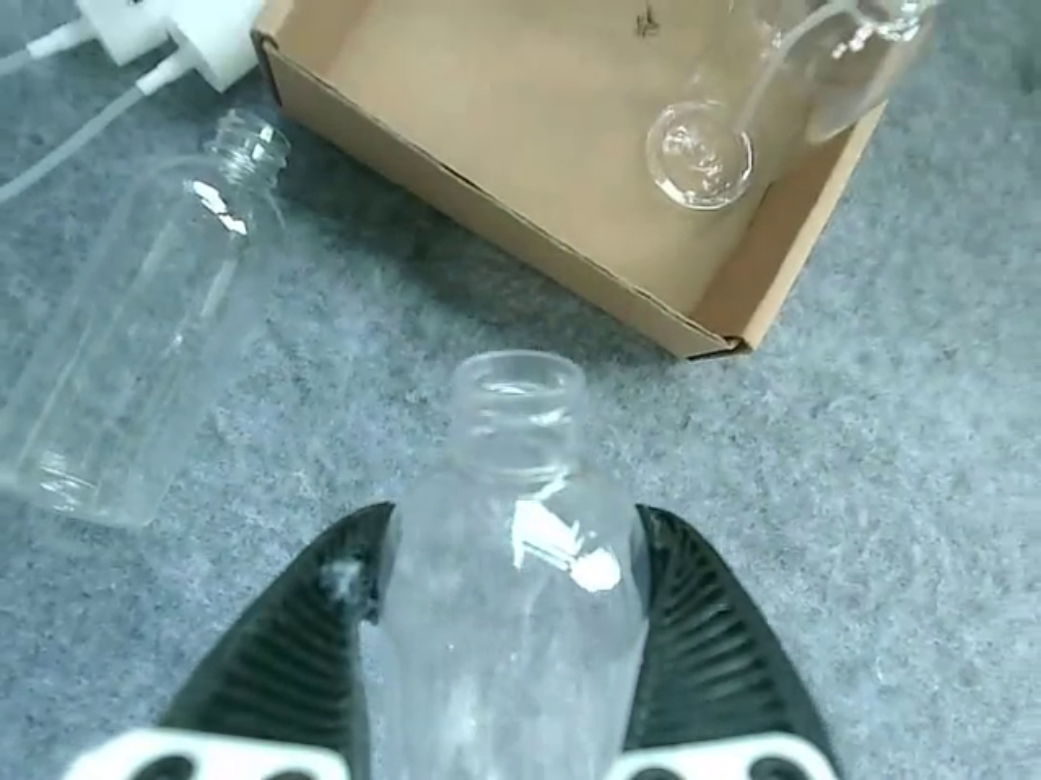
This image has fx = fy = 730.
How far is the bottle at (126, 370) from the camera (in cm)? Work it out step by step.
Physical span ≈ 12.4 cm
Edges: (53, 509), (260, 118)
Span in pixels = √((260 − 53)² + (509 − 118)²) = 442 px
Depth = focal length × physical span ÷ span in pixels = 730 × 12.4 ÷ 442 = 20.5 cm
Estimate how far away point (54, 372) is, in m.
0.204
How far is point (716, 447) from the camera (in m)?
0.240
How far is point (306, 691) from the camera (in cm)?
8.6
